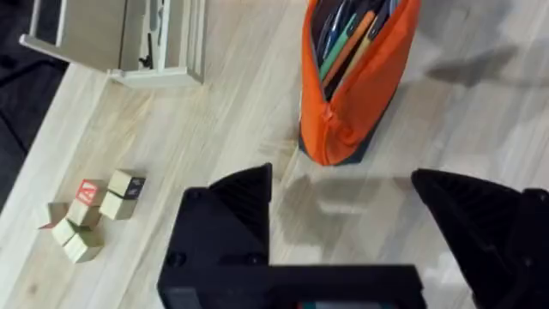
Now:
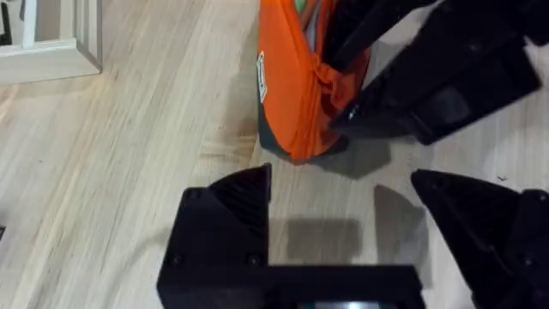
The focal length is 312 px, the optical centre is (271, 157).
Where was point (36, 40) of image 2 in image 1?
[165, 66]
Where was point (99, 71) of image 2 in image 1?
[201, 84]
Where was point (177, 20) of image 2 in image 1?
[255, 46]
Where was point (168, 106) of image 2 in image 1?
[241, 112]
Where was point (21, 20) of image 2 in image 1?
[158, 45]
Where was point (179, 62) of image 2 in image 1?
[252, 79]
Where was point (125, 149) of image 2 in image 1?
[212, 140]
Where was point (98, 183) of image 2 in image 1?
[195, 159]
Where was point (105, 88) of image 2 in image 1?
[204, 96]
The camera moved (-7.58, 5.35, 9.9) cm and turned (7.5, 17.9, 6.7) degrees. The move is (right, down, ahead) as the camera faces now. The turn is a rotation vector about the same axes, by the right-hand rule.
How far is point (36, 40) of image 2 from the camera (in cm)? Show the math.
In image 1: (165, 66)
Lens distortion: small
Without the rotation = (165, 66) rotated by (-7.5, -17.9, -6.7) degrees = (35, 118)
Disparity in y = 118 - 40 = 78 px
Pixels from centre = 118 - 157 = -39 px
Depth = (focal length * move down - pixels from centre * move ahead) / disparity = (312 * 5.35 - (-39) * 9.9) / 78 = (1669.2 - (-386.1)) / 78 = 2055.3 / 78 = 26.4 cm
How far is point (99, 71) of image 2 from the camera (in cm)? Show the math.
In image 1: (201, 84)
Lens distortion: small
Without the rotation = (201, 84) rotated by (-7.5, -17.9, -6.7) degrees = (83, 135)
Disparity in y = 135 - 71 = 64 px
Pixels from centre = 135 - 157 = -22 px
Depth = (focal length * move down - pixels from centre * move ahead) / disparity = (312 * 5.35 - (-22) * 9.9) / 64 = (1669.2 - (-217.8)) / 64 = 1887 / 64 = 29.5 cm
